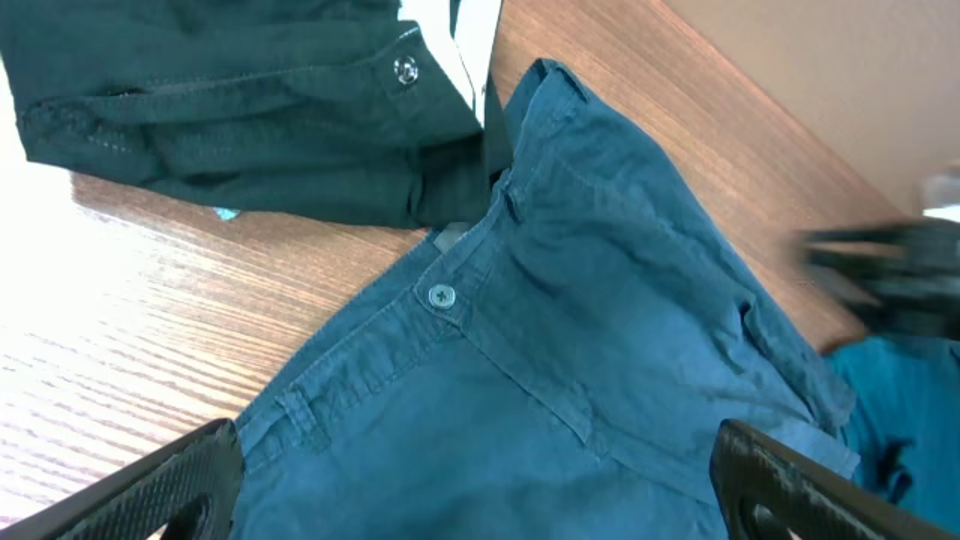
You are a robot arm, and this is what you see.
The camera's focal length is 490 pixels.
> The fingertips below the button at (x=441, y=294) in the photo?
yes
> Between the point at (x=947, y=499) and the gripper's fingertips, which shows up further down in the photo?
the point at (x=947, y=499)
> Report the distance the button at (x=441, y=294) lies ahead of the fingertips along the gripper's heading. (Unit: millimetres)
213
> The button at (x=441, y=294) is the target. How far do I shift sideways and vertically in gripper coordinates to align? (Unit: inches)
1.0 to the left, 3.3 down
